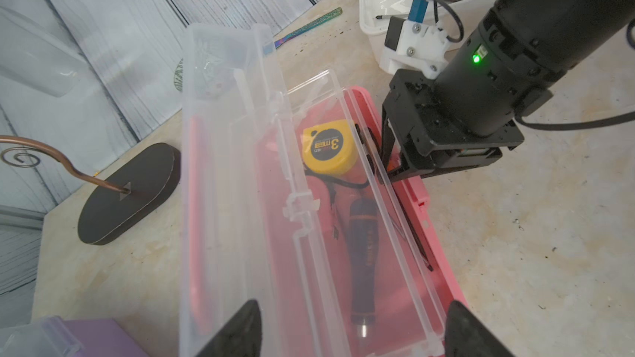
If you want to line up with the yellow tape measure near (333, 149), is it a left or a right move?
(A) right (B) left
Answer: (B)
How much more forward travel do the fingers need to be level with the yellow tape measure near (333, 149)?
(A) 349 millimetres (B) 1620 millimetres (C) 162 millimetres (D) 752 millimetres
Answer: (C)
